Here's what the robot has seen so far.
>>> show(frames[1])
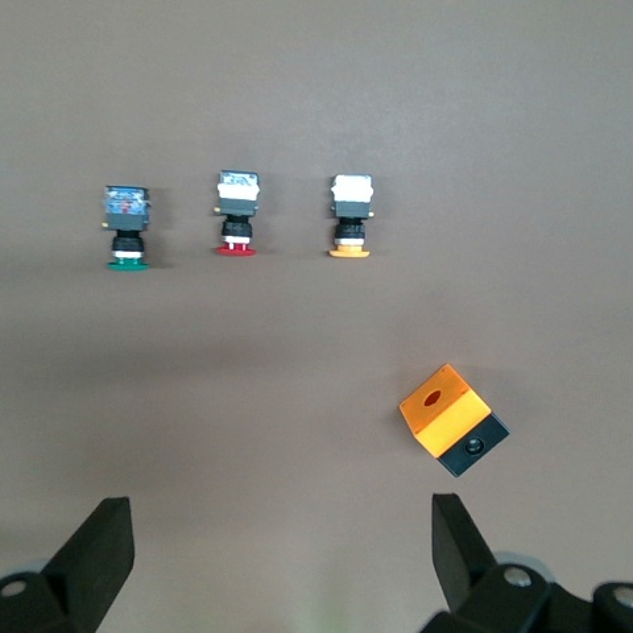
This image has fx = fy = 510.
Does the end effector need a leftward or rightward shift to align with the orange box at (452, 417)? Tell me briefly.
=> Right for the orange box at (452, 417).
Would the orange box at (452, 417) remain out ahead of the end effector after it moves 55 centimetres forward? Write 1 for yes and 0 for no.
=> 0
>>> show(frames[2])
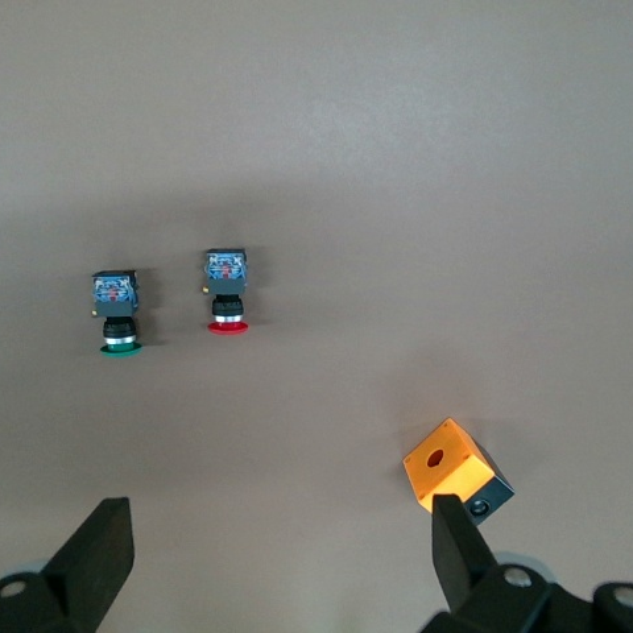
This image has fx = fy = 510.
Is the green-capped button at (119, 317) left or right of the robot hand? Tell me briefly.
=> Left, judging by the image.
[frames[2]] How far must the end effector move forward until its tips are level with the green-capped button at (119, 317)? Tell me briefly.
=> 32.5 centimetres from the fingertips.
